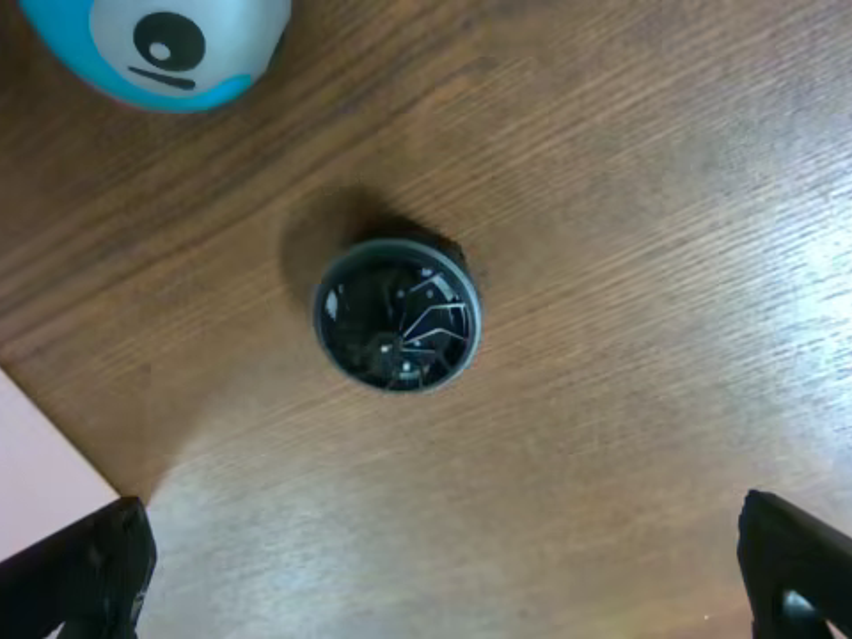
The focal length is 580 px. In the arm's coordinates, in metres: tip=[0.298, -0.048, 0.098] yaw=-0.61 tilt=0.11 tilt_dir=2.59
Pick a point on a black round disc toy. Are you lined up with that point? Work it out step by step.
Black round disc toy: at (396, 309)
Going straight down, the gripper lands at: (462, 314)
Error right in the picture ~ -0.019 m
Error up in the picture ~ 0.001 m
Picture right, in the arm's axes = (cos(yaw), sin(yaw)) = (cos(-0.61), sin(-0.61)) = (0.820, -0.573)
Picture up, in the arm's axes = (-sin(yaw), cos(yaw)) = (0.573, 0.820)
Move = error right * picture right + error up * picture up = -0.019 * (0.820, -0.573) + 0.001 * (0.573, 0.820) = (-0.015, 0.012) m
Target = tip + move = (0.298, -0.048) + (-0.015, 0.012) = (0.283, -0.036) m
Distance to move = sqrt((-0.015)**2 + 0.012**2) = 0.019 m
Lined up (within 0.02 m)? 0.019 < 0.02, so yes
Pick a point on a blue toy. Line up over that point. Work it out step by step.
Blue toy: at (173, 54)
Going straight down, the gripper lands at: (462, 314)
Error right in the picture ~ -0.061 m
Error up in the picture ~ 0.071 m
Picture right, in the arm's axes = (cos(yaw), sin(yaw)) = (cos(-0.61), sin(-0.61)) = (0.820, -0.573)
Picture up, in the arm's axes = (-sin(yaw), cos(yaw)) = (0.573, 0.820)
Move = error right * picture right + error up * picture up = -0.061 * (0.820, -0.573) + 0.071 * (0.573, 0.820) = (-0.009, 0.093) m
Target = tip + move = (0.298, -0.048) + (-0.009, 0.093) = (0.289, 0.045) m
Distance to move = sqrt((-0.009)**2 + 0.093**2) = 0.093 m
Lined up already (within 0.02 m)? 0.093 >= 0.02, so no
